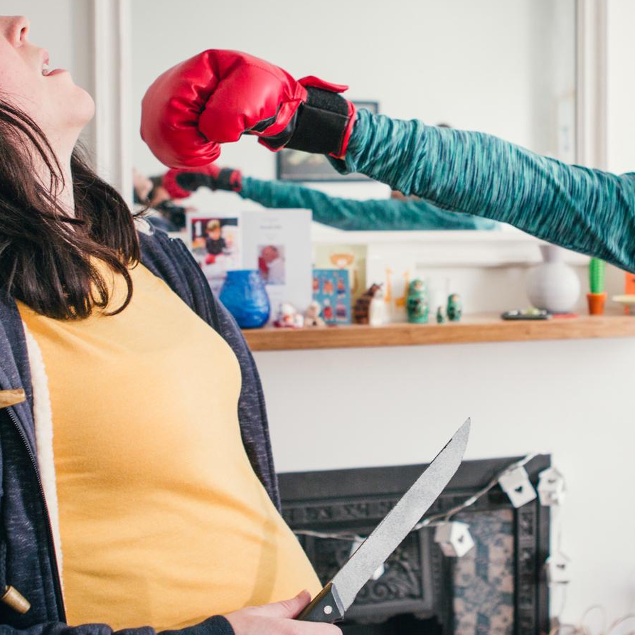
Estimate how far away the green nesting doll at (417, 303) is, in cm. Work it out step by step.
Edge pixels: (417, 278), (417, 323)
True size ≈ 10.3 cm
Size in the image = 323 - 278 = 45 px
Focal length ≈ 770 px
Distance from the camera = focal length · true size / size in the image = 770 · 10.3 / 45 = 176.2 cm
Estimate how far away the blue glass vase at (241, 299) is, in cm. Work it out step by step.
Edge pixels: (244, 269), (244, 328)
True size ≈ 12.4 cm
Size in the image = 328 - 269 = 59 px
Distance from the camera = focal length · true size / size in the image = 770 · 12.4 / 59 = 161.8 cm
